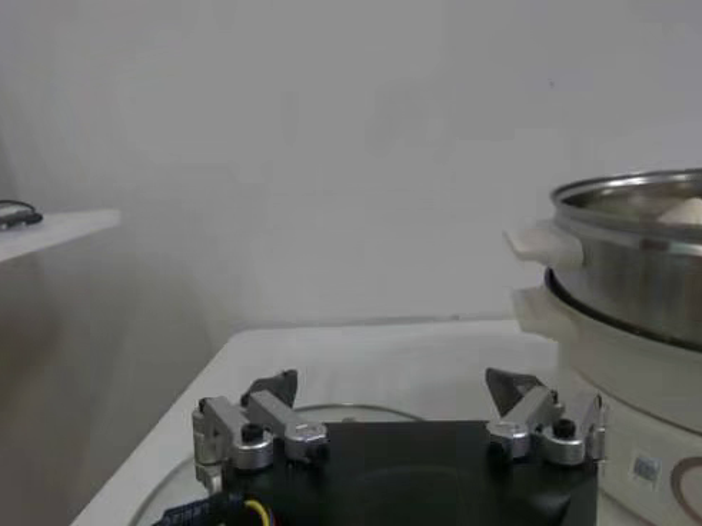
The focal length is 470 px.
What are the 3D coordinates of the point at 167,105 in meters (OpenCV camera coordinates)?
(-0.255, -0.220, 0.665)

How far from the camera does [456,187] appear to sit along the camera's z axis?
25.79 inches

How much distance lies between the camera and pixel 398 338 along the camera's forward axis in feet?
2.178

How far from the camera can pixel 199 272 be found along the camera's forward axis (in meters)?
0.732

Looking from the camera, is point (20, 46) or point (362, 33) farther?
point (20, 46)

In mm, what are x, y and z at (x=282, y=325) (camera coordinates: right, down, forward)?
(-107, 98, 743)

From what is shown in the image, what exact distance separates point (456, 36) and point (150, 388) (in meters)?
0.720

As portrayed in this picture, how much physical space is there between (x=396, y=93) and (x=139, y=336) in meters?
0.554

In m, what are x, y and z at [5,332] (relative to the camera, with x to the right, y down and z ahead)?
(-0.577, 0.116, 0.797)

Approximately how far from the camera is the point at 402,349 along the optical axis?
0.628 metres

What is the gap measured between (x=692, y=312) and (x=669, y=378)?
0.154 feet

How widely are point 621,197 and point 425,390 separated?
0.285m

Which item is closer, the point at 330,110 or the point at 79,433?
the point at 330,110

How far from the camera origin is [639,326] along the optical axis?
0.284 meters

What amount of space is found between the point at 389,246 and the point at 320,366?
202 mm

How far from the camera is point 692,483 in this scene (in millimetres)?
278

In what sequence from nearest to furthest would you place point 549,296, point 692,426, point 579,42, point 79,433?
point 692,426
point 549,296
point 579,42
point 79,433

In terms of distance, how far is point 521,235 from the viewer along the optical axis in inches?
14.37

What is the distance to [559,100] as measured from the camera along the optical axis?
607 mm

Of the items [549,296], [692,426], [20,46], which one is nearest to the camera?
[692,426]

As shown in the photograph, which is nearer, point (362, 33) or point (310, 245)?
point (362, 33)

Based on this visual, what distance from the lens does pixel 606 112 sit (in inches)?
23.79

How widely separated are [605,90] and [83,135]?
0.724 metres
